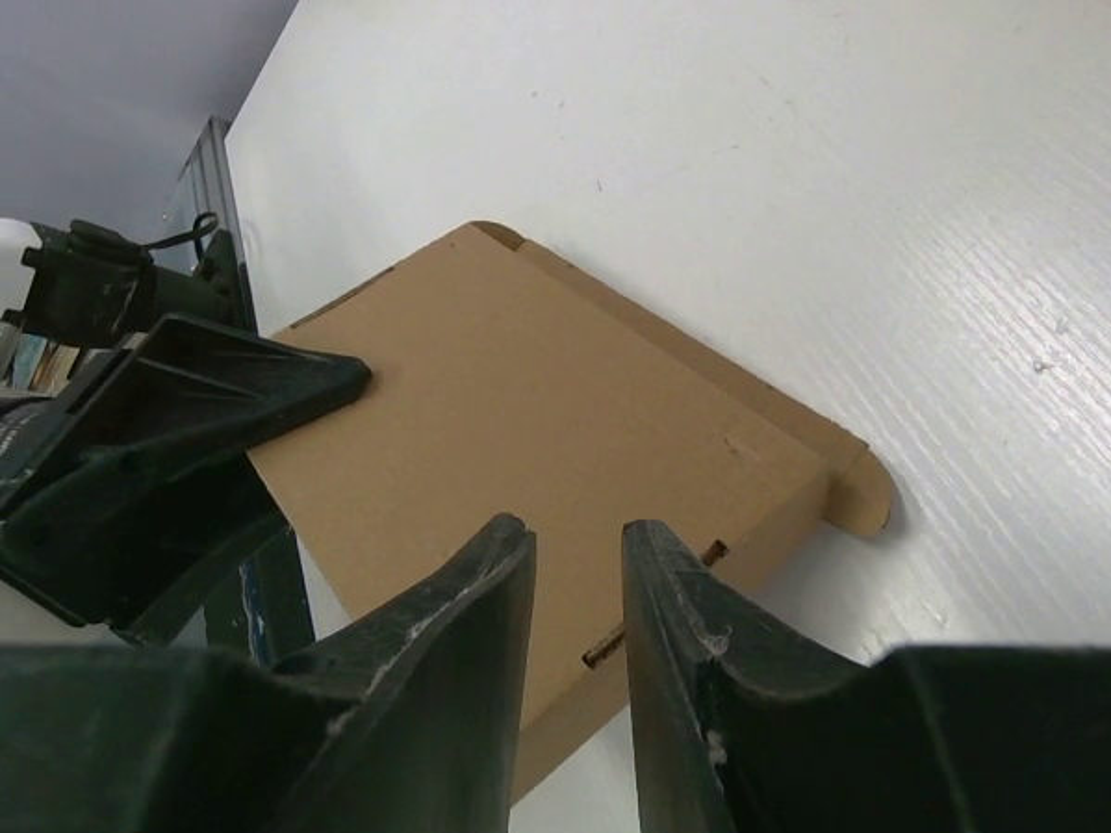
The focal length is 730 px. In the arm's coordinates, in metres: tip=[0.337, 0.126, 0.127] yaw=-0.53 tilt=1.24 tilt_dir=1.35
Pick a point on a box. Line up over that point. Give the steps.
Box: pixel (529, 394)
Going straight down, the gripper lands at: (756, 558)
Offset right in the picture ≈ -0.072 m
Offset up in the picture ≈ 0.058 m
Picture right, in the arm's axes = (cos(yaw), sin(yaw)) = (cos(-0.53), sin(-0.53)) = (0.863, -0.506)
Picture up, in the arm's axes = (-sin(yaw), cos(yaw)) = (0.506, 0.863)
Move = offset right × picture right + offset up × picture up = -0.072 × (0.863, -0.506) + 0.058 × (0.506, 0.863) = (-0.033, 0.086) m
Target = tip + move = (0.337, 0.126) + (-0.033, 0.086) = (0.304, 0.212) m
Length of the move = √((-0.033)² + 0.086²) = 0.092 m
Already lined up (within 0.02 m)? 0.092 ≥ 0.02, so no
